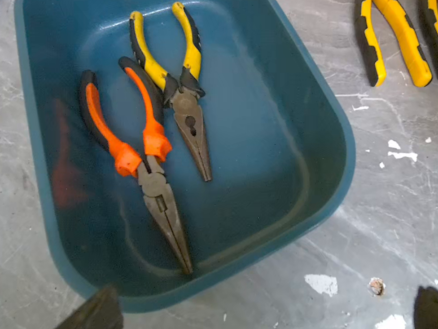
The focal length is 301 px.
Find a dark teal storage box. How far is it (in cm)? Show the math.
Position in the image: (338, 133)
Endpoints: (33, 149), (324, 80)
Size in the image = √((324 − 33)² + (149 − 80)²) = 299 px
Real size ≈ 16.6 cm
Distance from the camera = focal length × real size ÷ size in the image = 301 × 16.6 ÷ 299 = 16.7 cm
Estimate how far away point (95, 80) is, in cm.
23.9
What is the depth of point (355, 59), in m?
0.280
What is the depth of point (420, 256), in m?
0.210
